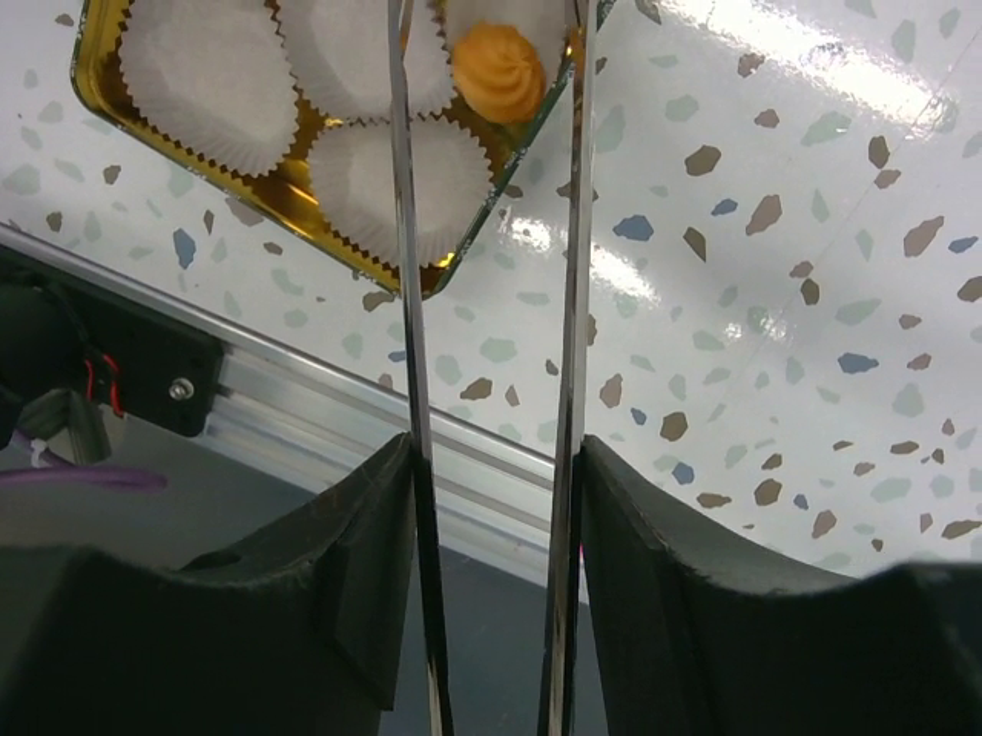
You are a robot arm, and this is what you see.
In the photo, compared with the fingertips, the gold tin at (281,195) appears higher.
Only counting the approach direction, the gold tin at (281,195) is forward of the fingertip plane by 15.5 cm.
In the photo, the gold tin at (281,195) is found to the left of the gripper.
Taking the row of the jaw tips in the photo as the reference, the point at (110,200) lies above it.
